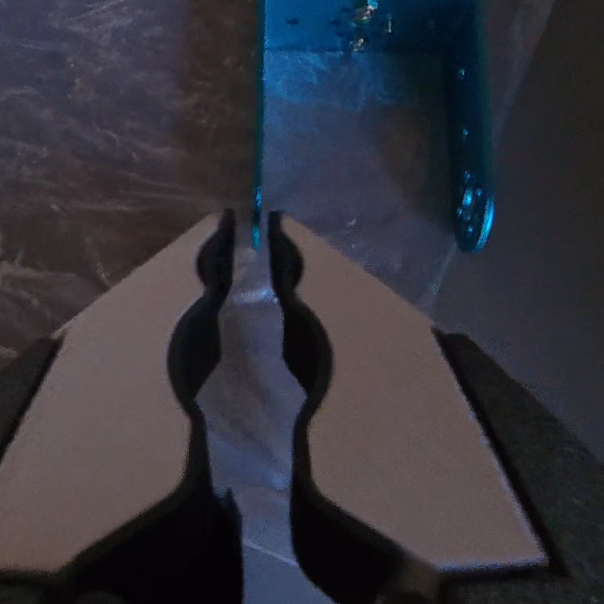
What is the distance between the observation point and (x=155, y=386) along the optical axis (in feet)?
0.28

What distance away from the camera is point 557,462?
78 mm

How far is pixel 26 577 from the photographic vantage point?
0.06 metres

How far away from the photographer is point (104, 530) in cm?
6.6

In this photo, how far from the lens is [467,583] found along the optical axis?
6.5 cm

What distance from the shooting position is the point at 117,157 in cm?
16.4

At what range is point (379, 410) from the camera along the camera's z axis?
0.274 ft

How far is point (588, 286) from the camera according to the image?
166mm

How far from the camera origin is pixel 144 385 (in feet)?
0.28
